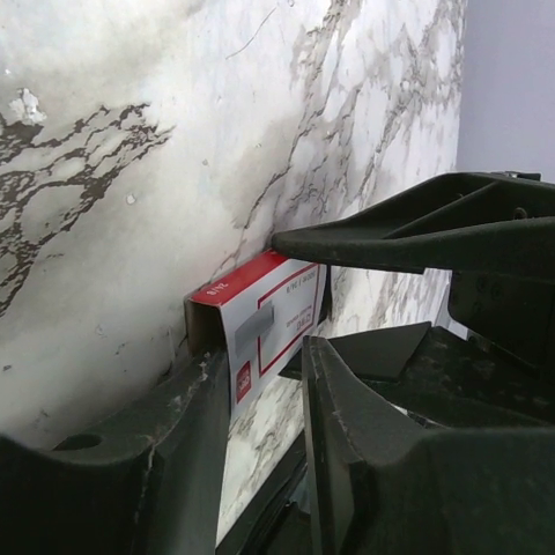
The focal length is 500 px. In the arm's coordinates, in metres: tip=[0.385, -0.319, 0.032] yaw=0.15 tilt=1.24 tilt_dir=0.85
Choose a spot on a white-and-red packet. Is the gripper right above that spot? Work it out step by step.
White-and-red packet: pixel (253, 312)
Going straight down, the gripper lands at: (225, 339)
Offset right in the image: about 0.000 m
Offset up in the image: about 0.010 m
Image right, in the arm's axes = (cos(yaw), sin(yaw)) = (cos(0.15), sin(0.15)) = (0.989, 0.149)
Image up, in the arm's axes = (-sin(yaw), cos(yaw)) = (-0.149, 0.989)
Move = offset right * image right + offset up * image up = 0.000 * (0.989, 0.149) + 0.010 * (-0.149, 0.989) = (-0.001, 0.010) m
Goal = tip + move = (0.385, -0.319) + (-0.001, 0.010) = (0.384, -0.309) m
Distance to move = sqrt((-0.001)^2 + 0.010^2) = 0.010 m
Lined up (within 0.02 m)? 0.010 < 0.02, so yes
